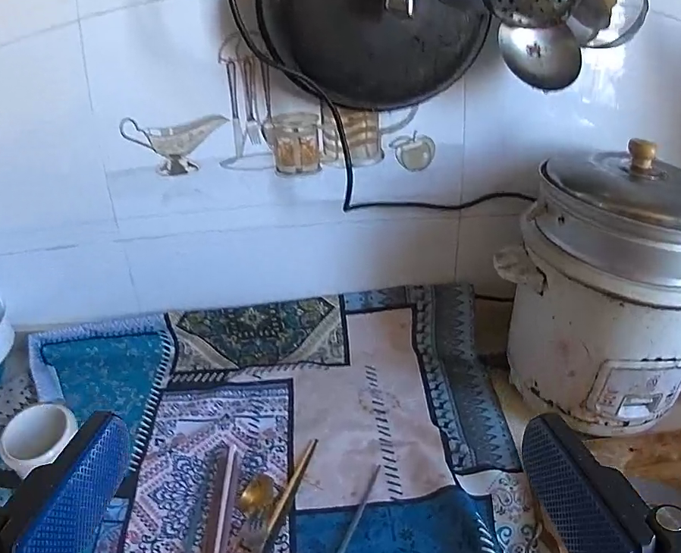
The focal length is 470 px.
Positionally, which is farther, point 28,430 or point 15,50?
point 15,50

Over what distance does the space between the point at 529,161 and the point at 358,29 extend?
0.923 feet

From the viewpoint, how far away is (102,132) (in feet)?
1.644

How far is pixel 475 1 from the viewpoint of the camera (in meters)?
0.393

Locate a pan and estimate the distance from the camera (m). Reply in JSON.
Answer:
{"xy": [375, 6], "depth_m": 0.387}

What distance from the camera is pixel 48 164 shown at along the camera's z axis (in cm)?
51.3

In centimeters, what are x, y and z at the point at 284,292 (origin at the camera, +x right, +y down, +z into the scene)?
(-7.6, 2.1, 62.6)

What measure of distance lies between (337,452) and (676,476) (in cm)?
38.4

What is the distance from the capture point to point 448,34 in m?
0.415

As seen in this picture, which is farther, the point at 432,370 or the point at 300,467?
the point at 432,370

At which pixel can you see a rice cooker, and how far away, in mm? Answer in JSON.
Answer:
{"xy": [617, 294], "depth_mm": 363}

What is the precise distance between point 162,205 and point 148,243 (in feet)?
0.195

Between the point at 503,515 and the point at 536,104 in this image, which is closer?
the point at 503,515

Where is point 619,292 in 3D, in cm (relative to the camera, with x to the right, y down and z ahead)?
(24.7, 1.3, 36.2)

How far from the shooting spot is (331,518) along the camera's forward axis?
40.9 centimetres

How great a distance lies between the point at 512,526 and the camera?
0.382 meters

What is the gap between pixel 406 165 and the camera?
1.799ft

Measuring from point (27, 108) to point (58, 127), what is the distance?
0.181ft

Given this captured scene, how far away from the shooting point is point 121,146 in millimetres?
512
